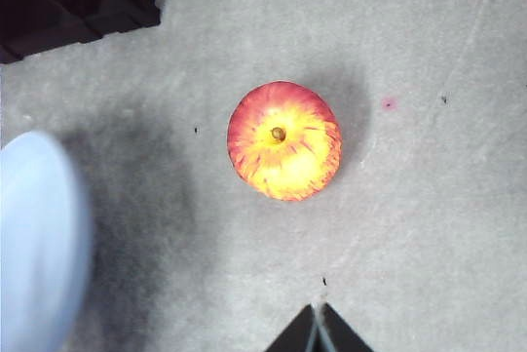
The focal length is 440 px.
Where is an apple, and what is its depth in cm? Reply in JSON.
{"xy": [284, 138], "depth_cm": 26.8}
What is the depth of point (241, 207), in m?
0.346
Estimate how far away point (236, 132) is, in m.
0.274
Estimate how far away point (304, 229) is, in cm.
32.7
